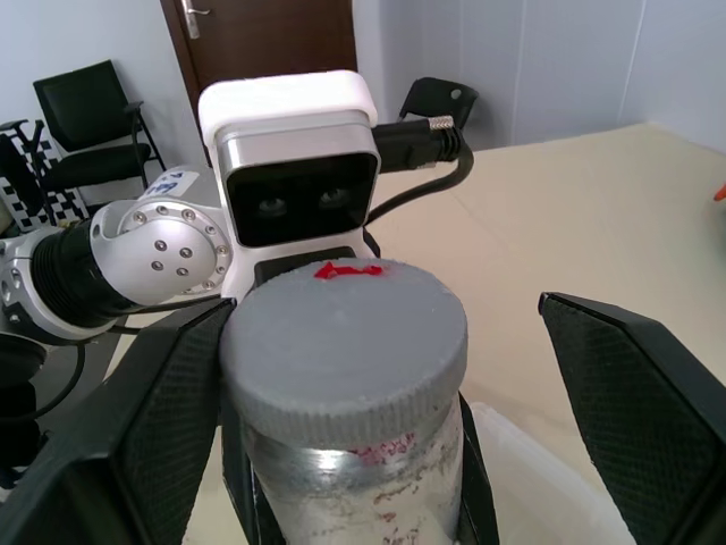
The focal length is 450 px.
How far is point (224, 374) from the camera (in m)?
0.081
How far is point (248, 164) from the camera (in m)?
0.108
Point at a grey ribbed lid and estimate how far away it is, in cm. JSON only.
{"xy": [338, 362], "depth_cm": 7.1}
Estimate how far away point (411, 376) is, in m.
0.067
